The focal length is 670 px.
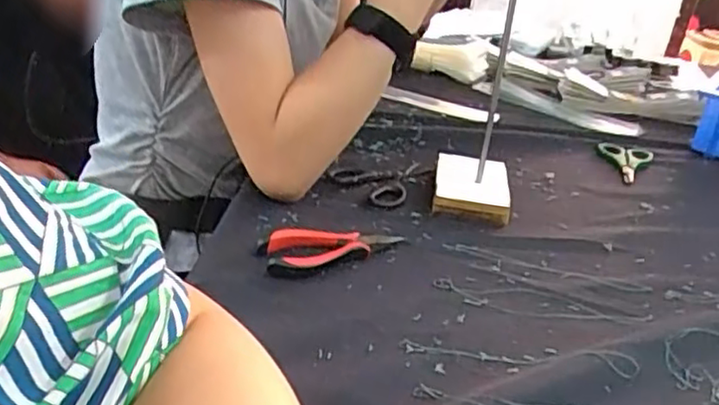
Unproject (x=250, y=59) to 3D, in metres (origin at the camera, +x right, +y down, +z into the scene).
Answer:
(-0.085, -0.112, 0.523)

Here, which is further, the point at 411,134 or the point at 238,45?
the point at 411,134

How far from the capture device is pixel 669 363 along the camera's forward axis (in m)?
0.446

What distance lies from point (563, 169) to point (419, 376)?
0.384 metres

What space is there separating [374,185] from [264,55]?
168 millimetres

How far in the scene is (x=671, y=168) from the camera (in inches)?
29.82

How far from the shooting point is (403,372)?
1.381ft

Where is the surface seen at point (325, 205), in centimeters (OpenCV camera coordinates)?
(-3.0, 0.3, 59.4)

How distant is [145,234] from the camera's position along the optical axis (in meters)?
0.288

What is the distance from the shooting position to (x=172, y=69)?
0.614 metres

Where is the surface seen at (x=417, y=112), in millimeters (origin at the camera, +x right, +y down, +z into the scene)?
(72, -111, 825)

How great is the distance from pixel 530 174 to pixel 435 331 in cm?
30.2

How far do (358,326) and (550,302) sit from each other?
0.155 meters

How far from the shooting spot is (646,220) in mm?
643

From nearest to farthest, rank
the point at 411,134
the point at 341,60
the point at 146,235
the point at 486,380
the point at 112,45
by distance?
the point at 146,235 < the point at 486,380 < the point at 341,60 < the point at 112,45 < the point at 411,134

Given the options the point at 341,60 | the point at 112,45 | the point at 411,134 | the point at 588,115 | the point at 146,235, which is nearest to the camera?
the point at 146,235

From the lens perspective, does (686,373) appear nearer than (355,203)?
Yes

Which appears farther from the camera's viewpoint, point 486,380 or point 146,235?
point 486,380

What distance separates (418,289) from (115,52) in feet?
1.186

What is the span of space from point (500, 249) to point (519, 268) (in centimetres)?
2.7

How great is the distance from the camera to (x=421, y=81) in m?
0.948

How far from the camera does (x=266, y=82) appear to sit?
0.538 m

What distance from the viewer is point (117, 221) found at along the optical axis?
1.000 feet
